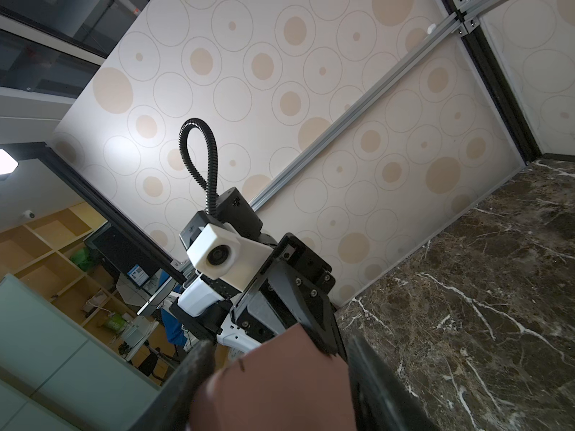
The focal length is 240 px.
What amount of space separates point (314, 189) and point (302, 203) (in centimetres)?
5.3

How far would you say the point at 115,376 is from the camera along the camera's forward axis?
2.184 meters

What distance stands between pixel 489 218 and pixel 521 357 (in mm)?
344

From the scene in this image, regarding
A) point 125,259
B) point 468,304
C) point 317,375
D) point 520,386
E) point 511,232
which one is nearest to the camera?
point 317,375

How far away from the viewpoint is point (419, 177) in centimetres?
73.9

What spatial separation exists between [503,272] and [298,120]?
58.1cm

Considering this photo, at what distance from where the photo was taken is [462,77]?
26.16 inches

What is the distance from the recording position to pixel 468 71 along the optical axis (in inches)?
26.00

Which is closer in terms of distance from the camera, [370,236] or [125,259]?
[370,236]

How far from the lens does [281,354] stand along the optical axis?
0.127 metres

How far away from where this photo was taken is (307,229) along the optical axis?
77.0 centimetres

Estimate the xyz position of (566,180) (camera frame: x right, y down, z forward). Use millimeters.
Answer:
(647, -76, 572)

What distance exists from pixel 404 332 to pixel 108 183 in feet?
2.902

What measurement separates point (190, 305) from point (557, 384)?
0.594 m

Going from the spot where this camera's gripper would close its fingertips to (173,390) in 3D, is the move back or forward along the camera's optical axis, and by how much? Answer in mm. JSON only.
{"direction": "back", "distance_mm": 27}

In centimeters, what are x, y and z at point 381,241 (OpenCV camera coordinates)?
(30.5, 7.8, 79.3)

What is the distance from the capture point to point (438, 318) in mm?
547

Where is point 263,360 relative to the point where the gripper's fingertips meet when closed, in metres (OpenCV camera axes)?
(-0.008, 0.012, 0.016)

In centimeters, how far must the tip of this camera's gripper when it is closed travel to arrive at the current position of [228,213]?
20.2

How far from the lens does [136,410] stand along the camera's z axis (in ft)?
7.538

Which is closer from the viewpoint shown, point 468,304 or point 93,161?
point 468,304

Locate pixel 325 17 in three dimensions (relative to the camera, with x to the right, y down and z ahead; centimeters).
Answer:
(9.6, -47.0, 60.9)

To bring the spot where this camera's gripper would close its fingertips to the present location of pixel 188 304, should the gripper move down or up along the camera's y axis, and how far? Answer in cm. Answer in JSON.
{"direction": "down", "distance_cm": 11.0}

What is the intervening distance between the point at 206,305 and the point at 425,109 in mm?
730

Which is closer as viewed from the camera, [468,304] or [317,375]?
[317,375]

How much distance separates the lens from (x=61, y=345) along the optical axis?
6.723 feet

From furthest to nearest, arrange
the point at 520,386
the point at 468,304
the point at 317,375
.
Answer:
the point at 468,304 > the point at 520,386 > the point at 317,375
